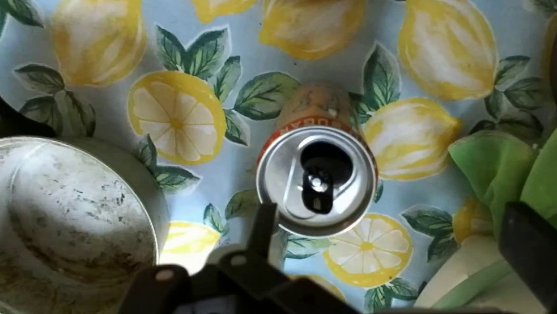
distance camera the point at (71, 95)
roughly 348 millimetres

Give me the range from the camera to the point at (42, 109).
roughly 355 millimetres

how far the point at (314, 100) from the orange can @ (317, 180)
roughly 61 millimetres

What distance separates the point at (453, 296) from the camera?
roughly 281 millimetres

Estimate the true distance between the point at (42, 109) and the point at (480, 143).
roughly 349 millimetres

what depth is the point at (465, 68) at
roughly 308 millimetres

